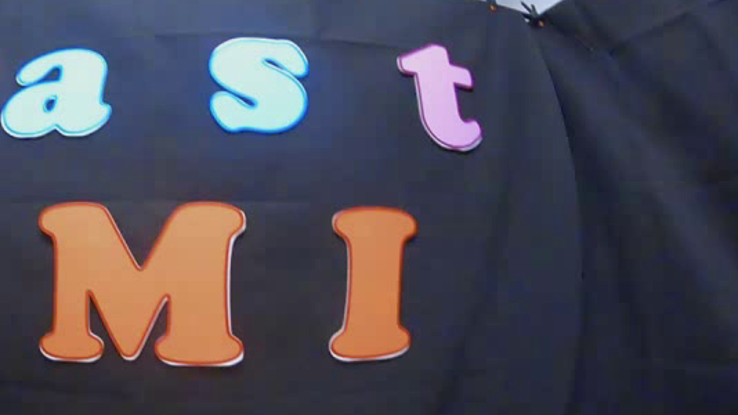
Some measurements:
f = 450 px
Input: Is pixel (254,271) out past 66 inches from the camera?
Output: No.
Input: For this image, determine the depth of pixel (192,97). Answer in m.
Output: ~0.707 metres.
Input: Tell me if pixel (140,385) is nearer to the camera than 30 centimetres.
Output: No.
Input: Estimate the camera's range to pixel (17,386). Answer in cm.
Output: ~51.1 centimetres.
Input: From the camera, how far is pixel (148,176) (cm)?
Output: ~65.3 centimetres.
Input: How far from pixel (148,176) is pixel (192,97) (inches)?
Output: ~6.9 inches.
